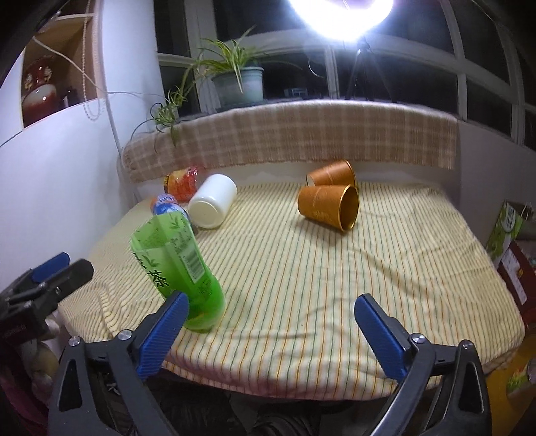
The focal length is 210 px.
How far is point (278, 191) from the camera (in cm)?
46.3
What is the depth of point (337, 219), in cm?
29.4
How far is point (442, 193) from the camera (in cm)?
36.0
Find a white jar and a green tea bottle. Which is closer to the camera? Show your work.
White jar: pixel (209, 206), depth ≈ 34.5 cm
Green tea bottle: pixel (164, 247), depth ≈ 15.2 cm
Depths: 15.2 < 34.5
Answer: green tea bottle
